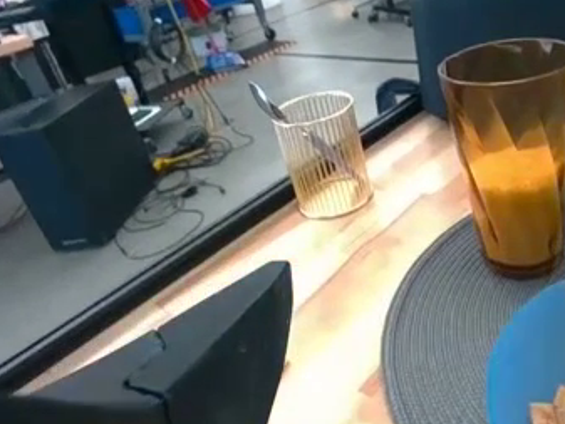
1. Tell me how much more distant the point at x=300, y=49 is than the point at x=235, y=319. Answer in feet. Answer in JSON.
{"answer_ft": 15}
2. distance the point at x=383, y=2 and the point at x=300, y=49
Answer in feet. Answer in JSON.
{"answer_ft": 4}
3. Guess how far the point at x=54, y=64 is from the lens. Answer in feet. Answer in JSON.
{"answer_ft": 11}
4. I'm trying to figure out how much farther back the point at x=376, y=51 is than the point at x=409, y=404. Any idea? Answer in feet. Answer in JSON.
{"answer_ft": 12}
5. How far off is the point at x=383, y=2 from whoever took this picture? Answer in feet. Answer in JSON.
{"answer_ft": 17}
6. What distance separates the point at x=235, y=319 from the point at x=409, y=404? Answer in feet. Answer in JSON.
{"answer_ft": 1}
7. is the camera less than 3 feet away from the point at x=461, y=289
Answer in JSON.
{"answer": true}
